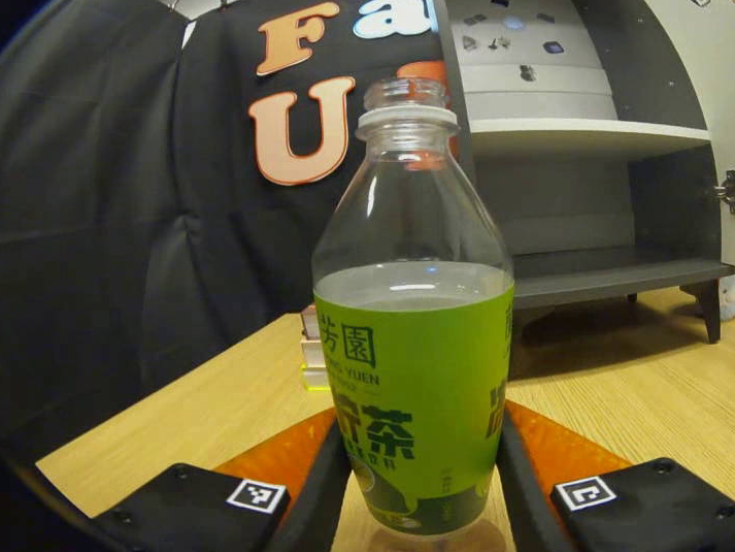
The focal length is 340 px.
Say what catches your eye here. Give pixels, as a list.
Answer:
- clear bottle [412, 366]

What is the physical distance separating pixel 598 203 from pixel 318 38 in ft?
2.983

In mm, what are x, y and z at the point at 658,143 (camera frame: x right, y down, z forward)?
(382, -199, 277)

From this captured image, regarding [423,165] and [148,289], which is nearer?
[423,165]

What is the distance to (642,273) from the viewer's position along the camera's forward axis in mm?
288

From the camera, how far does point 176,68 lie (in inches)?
29.90

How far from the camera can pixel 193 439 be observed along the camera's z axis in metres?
0.294

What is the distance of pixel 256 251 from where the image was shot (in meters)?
0.922

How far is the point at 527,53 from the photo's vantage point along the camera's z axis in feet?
1.651

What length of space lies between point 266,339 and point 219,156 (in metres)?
0.638

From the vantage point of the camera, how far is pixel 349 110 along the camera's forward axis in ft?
2.469

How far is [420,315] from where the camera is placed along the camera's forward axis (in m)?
0.080

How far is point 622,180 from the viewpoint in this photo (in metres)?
0.466

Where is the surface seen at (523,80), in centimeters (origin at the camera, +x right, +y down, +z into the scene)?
(30.9, -46.4, 51.7)

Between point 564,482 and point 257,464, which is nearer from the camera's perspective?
point 564,482

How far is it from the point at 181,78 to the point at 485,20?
932mm

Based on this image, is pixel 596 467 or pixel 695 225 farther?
pixel 695 225

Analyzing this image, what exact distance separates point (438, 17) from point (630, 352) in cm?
56.0
